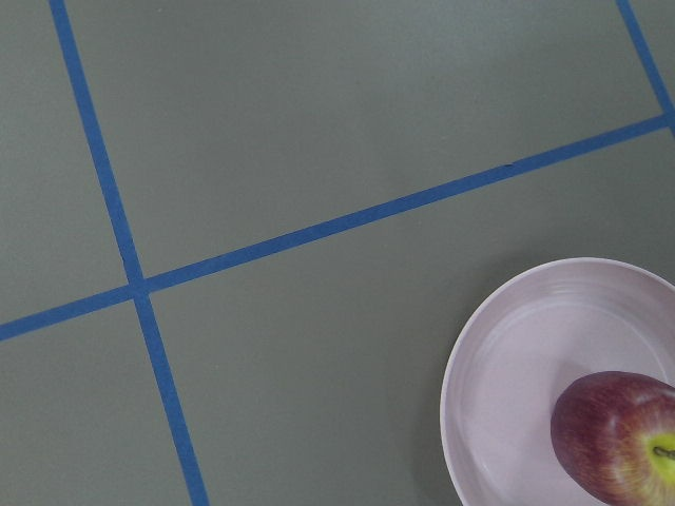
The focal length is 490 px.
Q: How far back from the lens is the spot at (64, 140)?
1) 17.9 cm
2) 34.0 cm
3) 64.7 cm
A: 2
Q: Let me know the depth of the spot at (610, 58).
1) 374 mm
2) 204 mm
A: 1
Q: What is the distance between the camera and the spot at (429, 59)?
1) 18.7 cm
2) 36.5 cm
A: 2
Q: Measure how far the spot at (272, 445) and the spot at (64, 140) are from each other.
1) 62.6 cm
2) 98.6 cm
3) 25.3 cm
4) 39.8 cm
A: 3
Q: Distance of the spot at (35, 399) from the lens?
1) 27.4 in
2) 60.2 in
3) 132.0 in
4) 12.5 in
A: 4
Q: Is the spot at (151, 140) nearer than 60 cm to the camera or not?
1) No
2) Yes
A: 2
